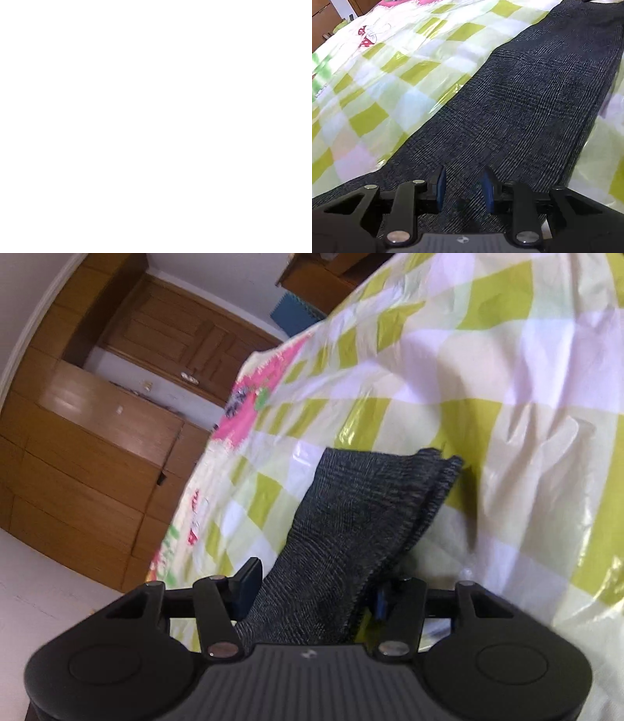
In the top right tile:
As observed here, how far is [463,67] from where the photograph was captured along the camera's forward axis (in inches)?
11.72

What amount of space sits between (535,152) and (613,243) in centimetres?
11.4

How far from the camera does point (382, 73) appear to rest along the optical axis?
396 mm

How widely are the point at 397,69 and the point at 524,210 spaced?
36.3 cm

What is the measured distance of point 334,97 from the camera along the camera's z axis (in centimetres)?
42.1

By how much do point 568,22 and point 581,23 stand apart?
2.3 centimetres

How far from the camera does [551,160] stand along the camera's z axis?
6.08 inches

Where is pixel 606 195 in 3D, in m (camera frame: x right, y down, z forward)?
(0.099, 0.050, 0.129)

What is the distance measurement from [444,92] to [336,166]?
0.183m

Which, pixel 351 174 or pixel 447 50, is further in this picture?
pixel 447 50

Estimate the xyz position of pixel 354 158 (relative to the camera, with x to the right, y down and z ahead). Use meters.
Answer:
(-0.148, 0.044, 0.261)

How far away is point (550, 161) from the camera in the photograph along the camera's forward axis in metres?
0.155

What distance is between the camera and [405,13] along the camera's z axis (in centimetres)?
61.6

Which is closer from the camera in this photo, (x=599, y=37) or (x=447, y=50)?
(x=599, y=37)

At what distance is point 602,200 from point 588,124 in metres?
0.062

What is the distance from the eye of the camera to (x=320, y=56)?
2.487 feet

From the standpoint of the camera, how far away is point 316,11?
1509mm

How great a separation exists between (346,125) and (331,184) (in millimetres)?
107

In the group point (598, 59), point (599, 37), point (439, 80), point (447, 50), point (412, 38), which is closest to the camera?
point (598, 59)

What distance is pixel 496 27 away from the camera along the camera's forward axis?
1.147 feet

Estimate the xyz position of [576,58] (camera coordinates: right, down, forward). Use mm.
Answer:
(120, -74, 213)

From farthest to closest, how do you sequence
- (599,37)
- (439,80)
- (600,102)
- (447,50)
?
(447,50)
(439,80)
(599,37)
(600,102)

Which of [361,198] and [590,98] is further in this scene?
[590,98]
